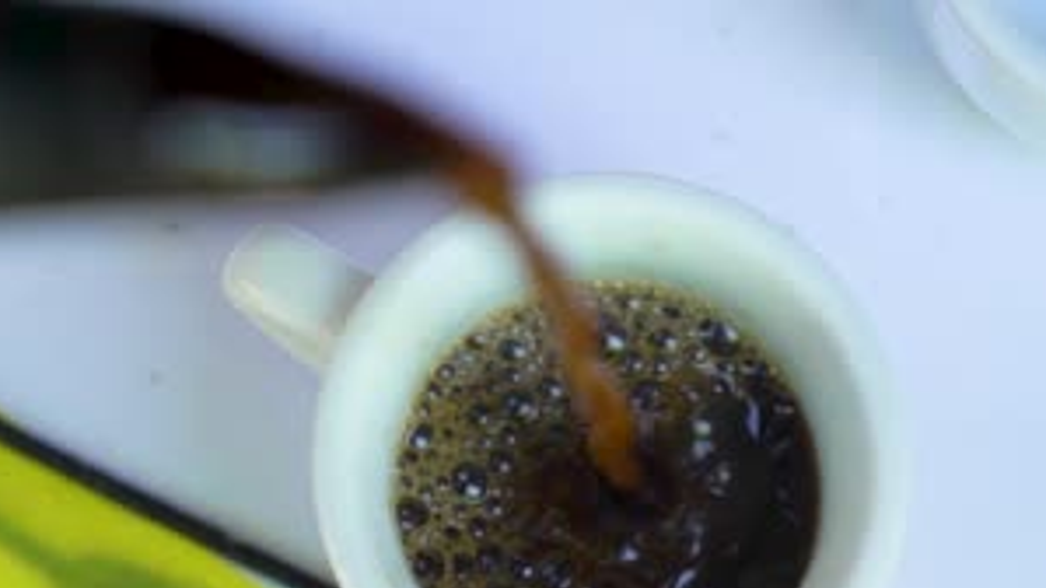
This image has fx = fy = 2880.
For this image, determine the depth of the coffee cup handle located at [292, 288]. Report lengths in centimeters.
42.0 cm
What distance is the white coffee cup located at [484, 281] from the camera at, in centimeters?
43.2 cm
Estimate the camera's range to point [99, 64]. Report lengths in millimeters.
332 mm
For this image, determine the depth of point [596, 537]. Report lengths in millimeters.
446 mm
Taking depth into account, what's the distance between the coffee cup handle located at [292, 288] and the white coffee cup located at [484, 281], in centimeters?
3.1 cm
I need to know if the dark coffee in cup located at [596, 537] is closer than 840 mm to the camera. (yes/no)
yes
